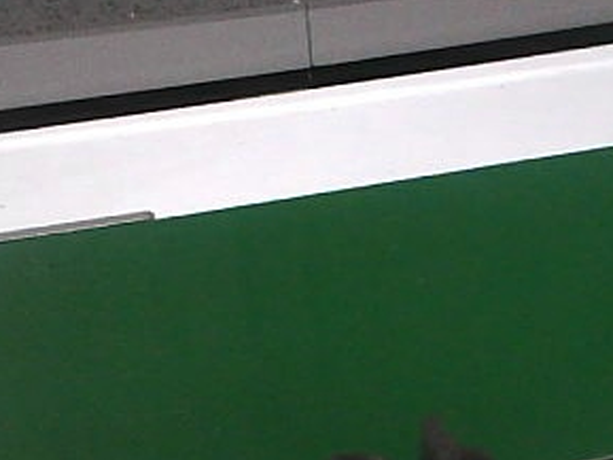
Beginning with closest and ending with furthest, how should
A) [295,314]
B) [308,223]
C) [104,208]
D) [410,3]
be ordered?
[295,314], [308,223], [104,208], [410,3]

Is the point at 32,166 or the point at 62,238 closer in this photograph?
the point at 62,238

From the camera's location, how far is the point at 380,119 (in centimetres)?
57.3

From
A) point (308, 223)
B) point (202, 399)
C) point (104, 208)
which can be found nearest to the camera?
point (202, 399)

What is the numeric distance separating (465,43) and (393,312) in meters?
0.27

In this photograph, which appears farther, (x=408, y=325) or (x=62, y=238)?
(x=62, y=238)

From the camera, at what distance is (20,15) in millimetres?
547

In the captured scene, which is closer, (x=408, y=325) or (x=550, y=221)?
(x=408, y=325)

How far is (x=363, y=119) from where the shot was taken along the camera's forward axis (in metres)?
0.57

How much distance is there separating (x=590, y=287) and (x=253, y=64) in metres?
0.28

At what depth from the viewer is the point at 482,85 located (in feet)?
1.93

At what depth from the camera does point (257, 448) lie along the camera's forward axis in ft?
1.12

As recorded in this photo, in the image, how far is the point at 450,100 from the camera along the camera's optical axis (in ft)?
1.90

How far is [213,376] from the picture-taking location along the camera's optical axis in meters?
0.36

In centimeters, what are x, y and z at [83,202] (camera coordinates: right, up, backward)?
(-11.2, 1.4, -54.4)

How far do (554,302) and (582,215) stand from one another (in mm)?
48

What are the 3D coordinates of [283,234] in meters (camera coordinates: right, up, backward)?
(-0.009, -0.002, -0.413)

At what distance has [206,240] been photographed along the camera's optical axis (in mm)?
415

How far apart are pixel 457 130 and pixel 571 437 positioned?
0.26 metres

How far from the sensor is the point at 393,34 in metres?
0.59

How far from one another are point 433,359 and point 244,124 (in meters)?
0.26

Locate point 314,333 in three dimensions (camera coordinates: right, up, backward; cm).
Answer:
(0.3, -3.7, -37.4)

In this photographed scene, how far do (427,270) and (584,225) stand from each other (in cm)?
6.6
